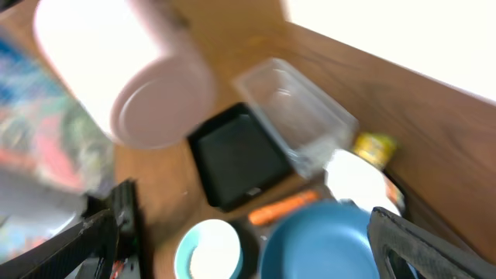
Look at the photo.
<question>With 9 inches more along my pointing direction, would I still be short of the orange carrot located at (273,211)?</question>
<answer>Yes</answer>
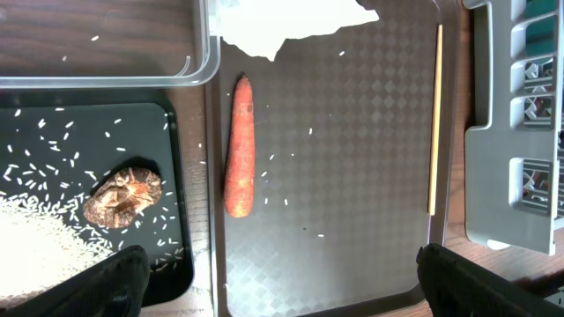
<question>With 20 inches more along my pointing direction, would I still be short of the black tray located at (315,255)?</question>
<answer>No</answer>
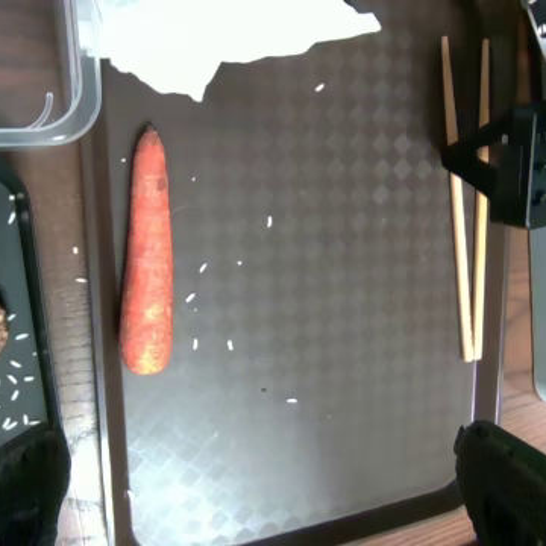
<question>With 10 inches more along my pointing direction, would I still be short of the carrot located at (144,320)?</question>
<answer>No</answer>
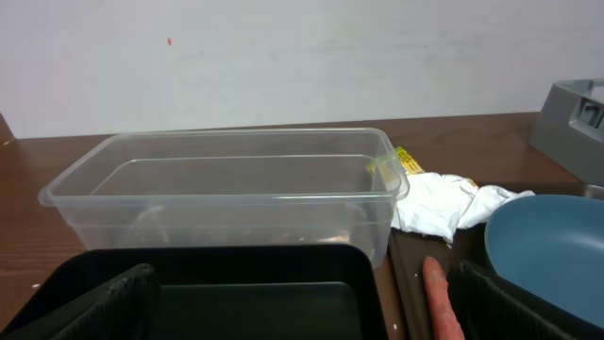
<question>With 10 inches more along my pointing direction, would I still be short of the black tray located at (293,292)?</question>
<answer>No</answer>
